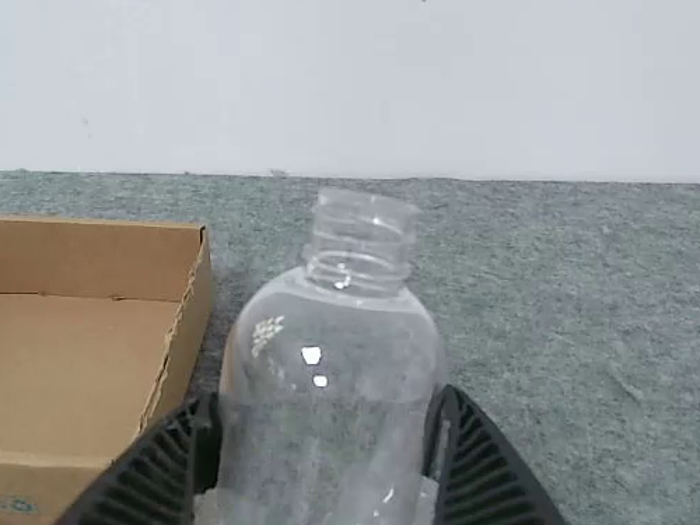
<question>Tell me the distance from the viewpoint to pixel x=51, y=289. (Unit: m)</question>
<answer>The camera is 0.366 m from pixel x=51, y=289.</answer>
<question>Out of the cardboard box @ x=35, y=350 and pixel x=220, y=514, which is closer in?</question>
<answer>Pixel x=220, y=514.</answer>
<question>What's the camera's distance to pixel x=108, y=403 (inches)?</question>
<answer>Roughly 12.1 in.</answer>
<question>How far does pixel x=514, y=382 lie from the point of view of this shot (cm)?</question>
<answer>Estimated at 33.1 cm.</answer>
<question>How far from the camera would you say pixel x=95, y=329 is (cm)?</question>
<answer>Maybe 34.8 cm.</answer>
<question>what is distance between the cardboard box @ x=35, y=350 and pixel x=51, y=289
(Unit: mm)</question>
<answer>It comes to 45 mm.</answer>
